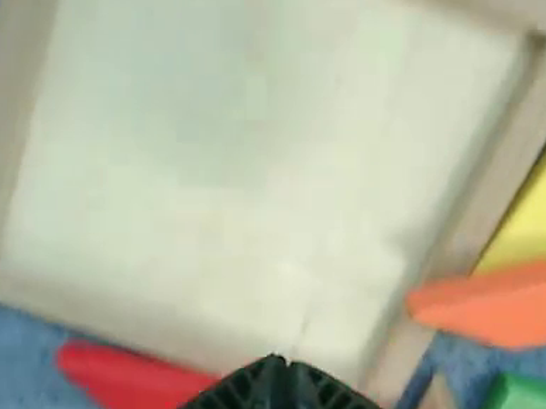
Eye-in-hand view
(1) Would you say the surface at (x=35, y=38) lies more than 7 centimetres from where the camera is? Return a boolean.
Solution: true
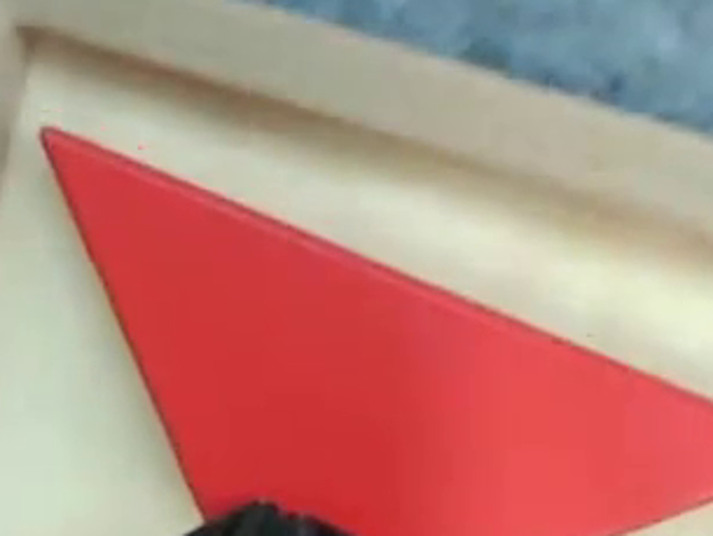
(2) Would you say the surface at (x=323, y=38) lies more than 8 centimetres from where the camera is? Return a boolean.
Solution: true
